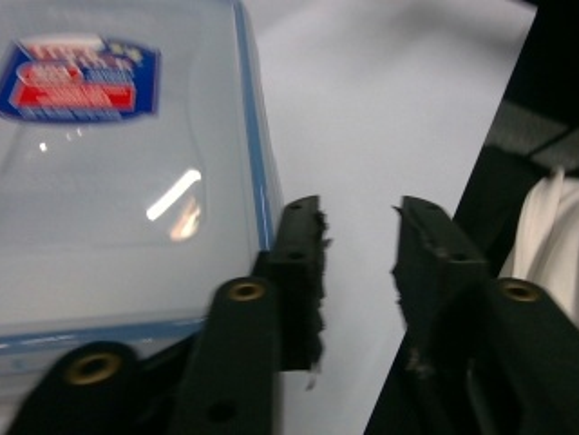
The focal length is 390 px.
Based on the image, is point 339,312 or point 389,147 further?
point 389,147

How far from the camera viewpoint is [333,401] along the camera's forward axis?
0.500 feet

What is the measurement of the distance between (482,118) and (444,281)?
0.867 ft

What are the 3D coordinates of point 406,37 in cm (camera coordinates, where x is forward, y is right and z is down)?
(36.2, 11.0, -17.0)

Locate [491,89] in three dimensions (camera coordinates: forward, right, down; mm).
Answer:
(321, 173, -109)

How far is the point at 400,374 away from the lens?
6.34 inches

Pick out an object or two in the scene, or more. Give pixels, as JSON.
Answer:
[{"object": "box", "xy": [105, 182]}]

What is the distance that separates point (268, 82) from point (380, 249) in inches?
6.13

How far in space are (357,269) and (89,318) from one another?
0.386ft

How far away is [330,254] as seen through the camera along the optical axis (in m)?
0.197

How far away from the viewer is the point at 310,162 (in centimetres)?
23.9

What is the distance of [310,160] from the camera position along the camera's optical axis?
0.786ft

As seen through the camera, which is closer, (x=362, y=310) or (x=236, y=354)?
(x=236, y=354)

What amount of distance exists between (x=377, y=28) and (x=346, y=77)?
10.1 centimetres

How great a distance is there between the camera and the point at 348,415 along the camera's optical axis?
0.490 feet

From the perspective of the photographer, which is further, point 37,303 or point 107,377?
point 37,303

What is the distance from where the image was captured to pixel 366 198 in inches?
8.85

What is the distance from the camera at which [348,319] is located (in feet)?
0.576
